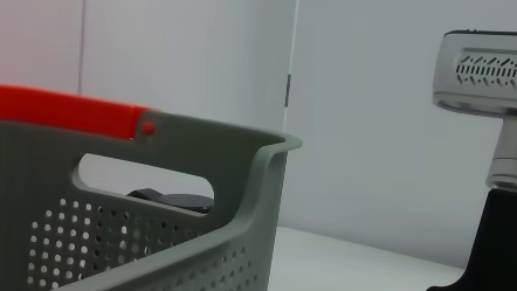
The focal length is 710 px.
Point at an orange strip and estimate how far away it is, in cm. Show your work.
Pixel: (32, 105)
Opposite edges: (40, 124), (43, 90)
Size in the image = √((43 − 40)² + (124 − 90)²) = 34 px
Actual size ≈ 2.5 cm
Distance = focal length × actual size / size in the image = 710 × 2.5 / 34 = 52.2 cm
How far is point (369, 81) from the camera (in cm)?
91.1
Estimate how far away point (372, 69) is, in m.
0.907
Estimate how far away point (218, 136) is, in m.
0.449
